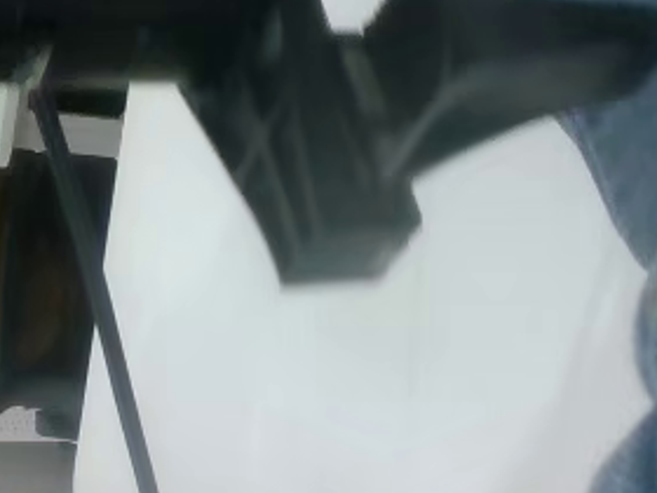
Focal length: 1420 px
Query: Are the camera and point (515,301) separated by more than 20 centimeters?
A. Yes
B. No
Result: A.
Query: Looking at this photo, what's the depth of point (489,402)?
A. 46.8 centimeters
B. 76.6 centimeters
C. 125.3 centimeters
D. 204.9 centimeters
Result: A.
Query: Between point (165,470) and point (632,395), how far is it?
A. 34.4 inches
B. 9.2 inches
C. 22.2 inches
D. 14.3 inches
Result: D.
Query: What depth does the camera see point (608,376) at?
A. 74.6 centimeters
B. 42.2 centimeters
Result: B.
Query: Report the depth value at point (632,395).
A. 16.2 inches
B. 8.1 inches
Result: A.
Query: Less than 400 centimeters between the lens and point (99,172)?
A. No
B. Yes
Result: B.
